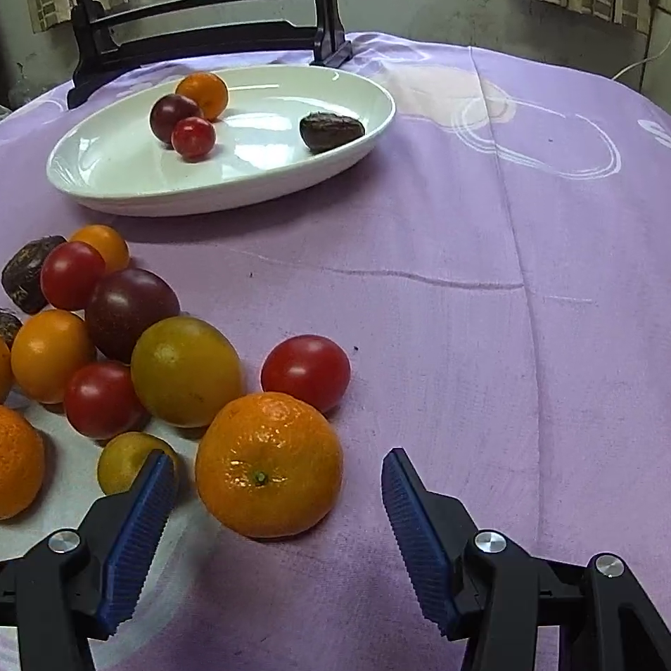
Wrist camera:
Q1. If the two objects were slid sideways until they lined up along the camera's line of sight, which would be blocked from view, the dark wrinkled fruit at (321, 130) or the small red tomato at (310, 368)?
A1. the dark wrinkled fruit

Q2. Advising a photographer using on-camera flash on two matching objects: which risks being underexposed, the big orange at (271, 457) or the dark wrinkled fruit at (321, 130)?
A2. the dark wrinkled fruit

